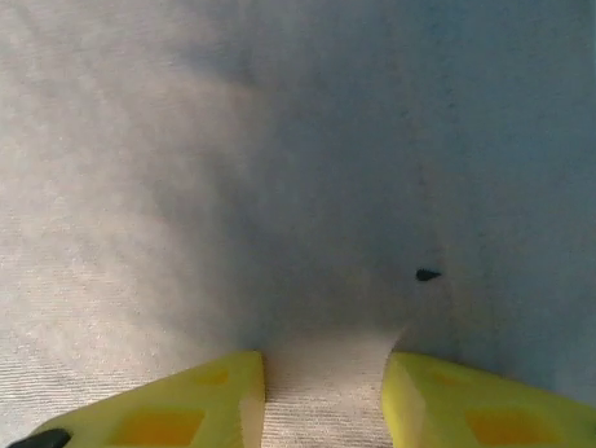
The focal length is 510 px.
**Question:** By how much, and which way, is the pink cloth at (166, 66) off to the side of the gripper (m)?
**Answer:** left 0.026

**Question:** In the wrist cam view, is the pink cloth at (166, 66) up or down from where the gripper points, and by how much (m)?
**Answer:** up 0.054

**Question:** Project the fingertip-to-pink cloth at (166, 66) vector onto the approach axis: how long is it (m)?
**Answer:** 0.010

